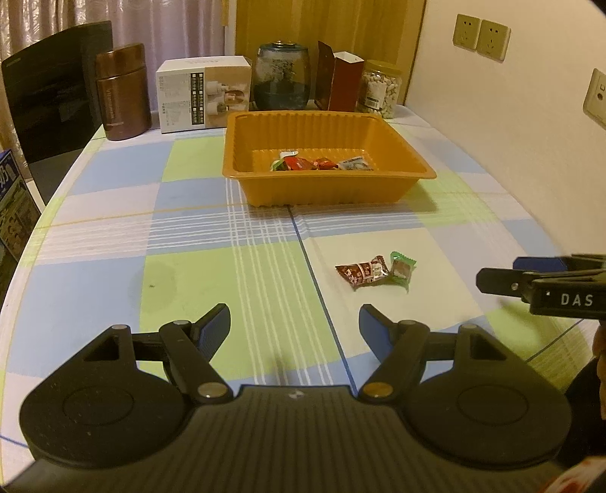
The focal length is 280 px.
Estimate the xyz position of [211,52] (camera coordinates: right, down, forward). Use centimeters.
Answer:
(-41.9, -93.5, 113.5)

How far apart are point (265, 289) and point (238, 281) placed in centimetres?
2.8

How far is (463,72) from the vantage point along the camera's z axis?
49.7 cm

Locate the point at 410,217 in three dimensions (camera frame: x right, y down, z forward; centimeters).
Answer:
(15.7, -3.3, 36.6)

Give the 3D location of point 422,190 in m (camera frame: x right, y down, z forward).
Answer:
(0.202, -0.081, 0.419)

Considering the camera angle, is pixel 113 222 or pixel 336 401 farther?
pixel 113 222

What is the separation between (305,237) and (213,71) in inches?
14.29

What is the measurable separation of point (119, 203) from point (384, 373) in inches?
15.41

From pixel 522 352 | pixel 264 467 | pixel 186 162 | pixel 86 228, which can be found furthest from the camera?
pixel 186 162

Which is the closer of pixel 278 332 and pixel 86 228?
pixel 278 332

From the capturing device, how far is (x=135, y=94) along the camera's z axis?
43.4cm

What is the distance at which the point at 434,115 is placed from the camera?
0.640 metres

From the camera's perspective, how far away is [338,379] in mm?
210

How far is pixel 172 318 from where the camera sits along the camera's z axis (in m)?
0.234

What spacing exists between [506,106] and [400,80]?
0.269 m

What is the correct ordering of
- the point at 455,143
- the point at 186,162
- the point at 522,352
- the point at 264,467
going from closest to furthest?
the point at 264,467
the point at 522,352
the point at 186,162
the point at 455,143

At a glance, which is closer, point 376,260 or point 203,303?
point 203,303

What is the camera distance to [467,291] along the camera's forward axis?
11.06 inches

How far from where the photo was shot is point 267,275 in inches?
11.11

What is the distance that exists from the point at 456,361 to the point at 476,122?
2.135 ft

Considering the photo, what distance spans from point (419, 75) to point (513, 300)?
0.670 m

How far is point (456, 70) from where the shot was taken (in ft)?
1.695

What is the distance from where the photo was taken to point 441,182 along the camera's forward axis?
446mm
